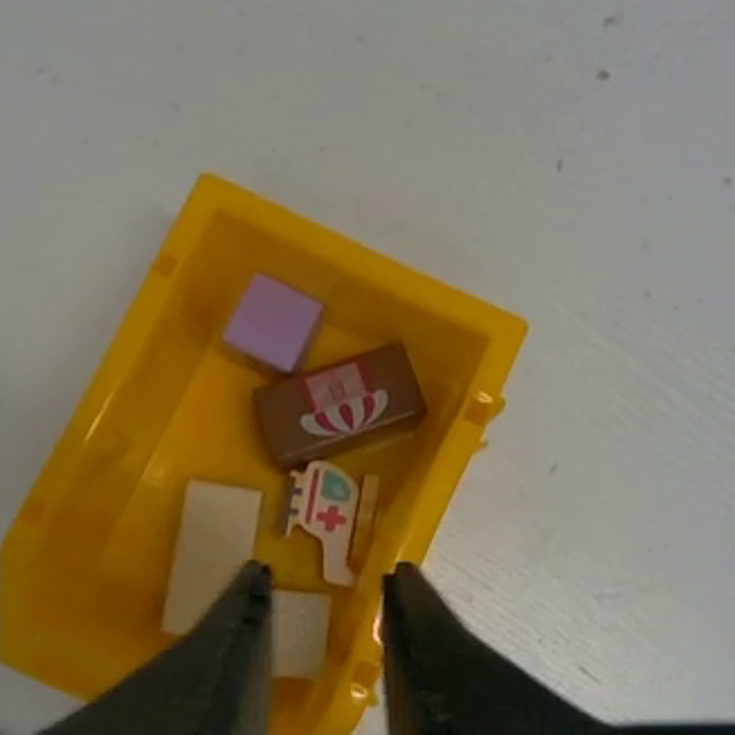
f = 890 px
What is the lateral distance, with direction, from the gripper tips to the yellow plastic bin at column 162, row 416 (meters)? Digits only. Positive means left.
0.06

if the hand moves 0.08 m straight ahead, does it still fall short of the brown block at column 318, row 412
Reply YES or NO.
YES

how far do the fingers have to go forward to get to the yellow plastic bin at column 162, row 416
Use meters. Digits only.
0.15

do i go right to grab the purple cube at column 273, row 322? Reply YES or NO.
NO

